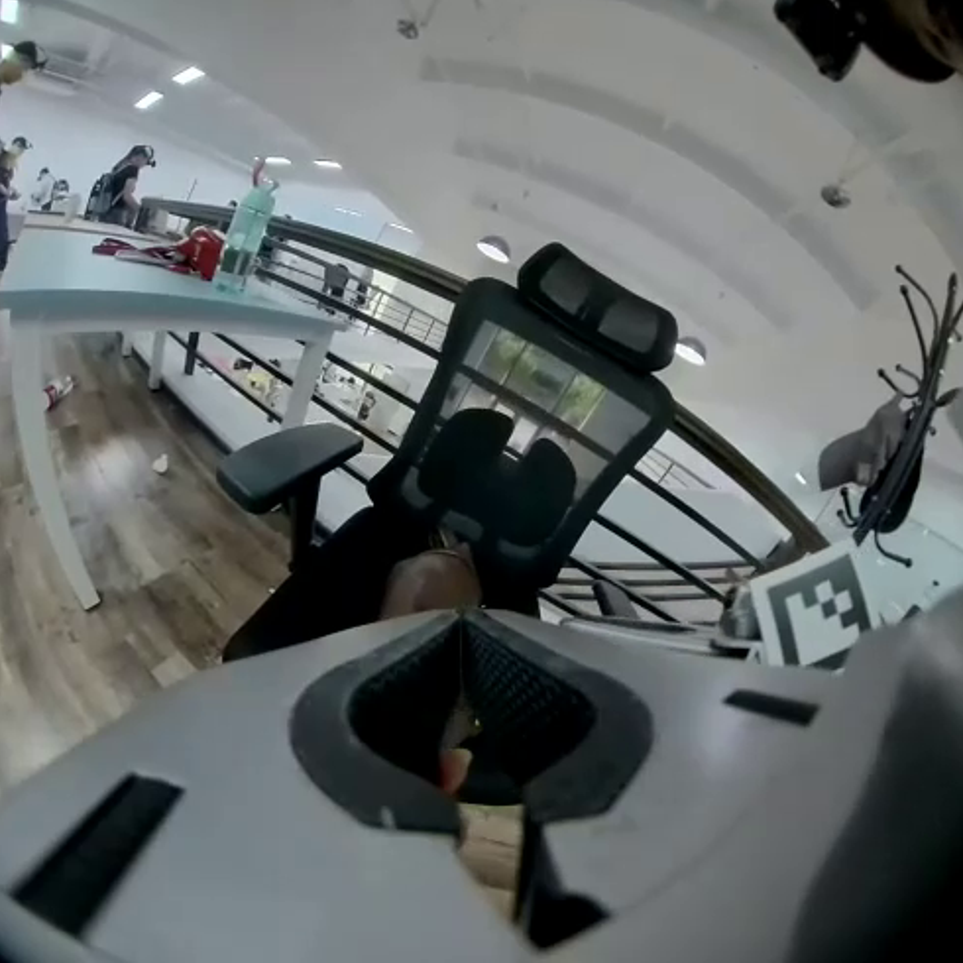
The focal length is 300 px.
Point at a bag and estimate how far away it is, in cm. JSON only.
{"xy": [429, 580], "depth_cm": 42.3}
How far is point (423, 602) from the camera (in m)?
0.39
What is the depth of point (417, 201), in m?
3.46
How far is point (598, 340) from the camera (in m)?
0.53
